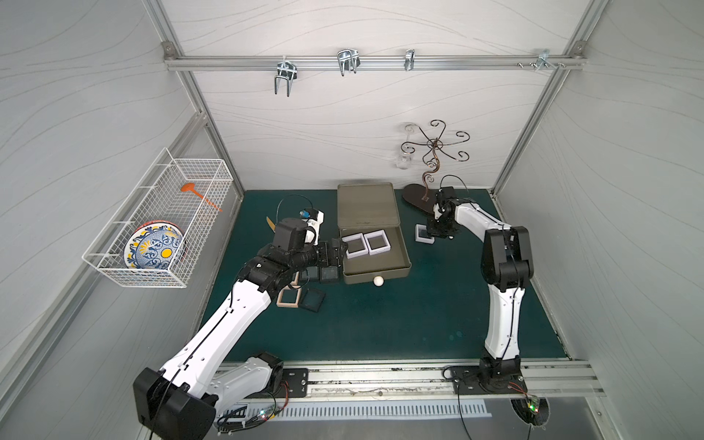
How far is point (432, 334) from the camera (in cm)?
83.7
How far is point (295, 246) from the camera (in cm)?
57.3
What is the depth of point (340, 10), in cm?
74.1
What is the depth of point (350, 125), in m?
0.996
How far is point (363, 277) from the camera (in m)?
0.769
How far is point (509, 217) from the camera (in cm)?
120.2
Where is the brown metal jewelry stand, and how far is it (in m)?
(423, 198), 1.187 m
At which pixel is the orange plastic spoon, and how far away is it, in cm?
(189, 187), 79.9 cm
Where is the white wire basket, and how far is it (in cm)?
(159, 234), 63.3 cm
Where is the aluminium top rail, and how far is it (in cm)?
(171, 63), 78.6 cm
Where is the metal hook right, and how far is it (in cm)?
(543, 57), 78.0 cm
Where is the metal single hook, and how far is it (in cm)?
(409, 64), 79.2 cm
